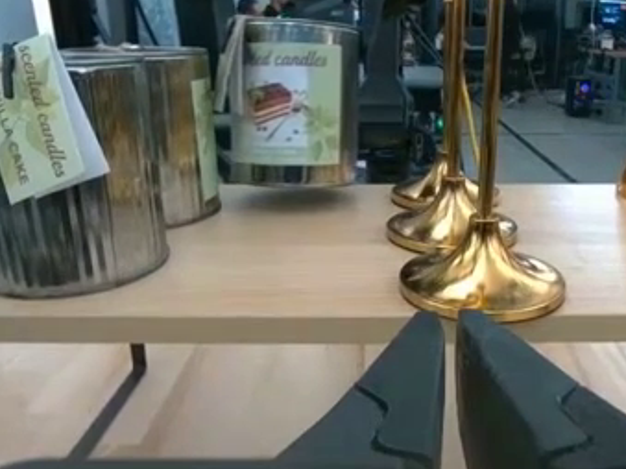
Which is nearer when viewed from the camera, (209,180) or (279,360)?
(209,180)

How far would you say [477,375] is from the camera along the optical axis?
0.283ft

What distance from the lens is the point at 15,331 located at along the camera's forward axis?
0.799 ft

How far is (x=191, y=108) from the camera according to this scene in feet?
1.058

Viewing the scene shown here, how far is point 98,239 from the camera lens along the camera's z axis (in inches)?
10.02

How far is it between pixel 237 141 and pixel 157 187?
0.235 feet

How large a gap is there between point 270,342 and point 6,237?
112mm

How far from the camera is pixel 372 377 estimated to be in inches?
3.01

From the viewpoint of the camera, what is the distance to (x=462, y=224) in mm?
283

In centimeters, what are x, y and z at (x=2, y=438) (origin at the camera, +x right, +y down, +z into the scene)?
(-19.6, 13.1, 41.3)

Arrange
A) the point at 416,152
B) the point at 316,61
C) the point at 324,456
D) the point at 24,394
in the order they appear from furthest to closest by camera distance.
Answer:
the point at 416,152 → the point at 24,394 → the point at 316,61 → the point at 324,456

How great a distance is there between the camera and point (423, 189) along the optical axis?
35.3 cm

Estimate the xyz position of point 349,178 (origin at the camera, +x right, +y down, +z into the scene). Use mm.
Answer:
(23, -33, 353)

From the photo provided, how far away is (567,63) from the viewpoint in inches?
208.11

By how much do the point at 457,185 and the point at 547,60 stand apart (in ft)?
18.722

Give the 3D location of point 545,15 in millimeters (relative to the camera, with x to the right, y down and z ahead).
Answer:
(2087, -1965, 5124)

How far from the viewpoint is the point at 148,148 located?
269mm

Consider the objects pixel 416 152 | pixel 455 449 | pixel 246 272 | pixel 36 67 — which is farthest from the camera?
pixel 416 152

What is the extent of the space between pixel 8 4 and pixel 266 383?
541.2 centimetres

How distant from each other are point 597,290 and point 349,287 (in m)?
0.102

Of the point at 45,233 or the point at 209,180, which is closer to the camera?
the point at 45,233

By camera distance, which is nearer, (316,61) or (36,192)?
(36,192)

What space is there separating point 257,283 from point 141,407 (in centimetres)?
22.2
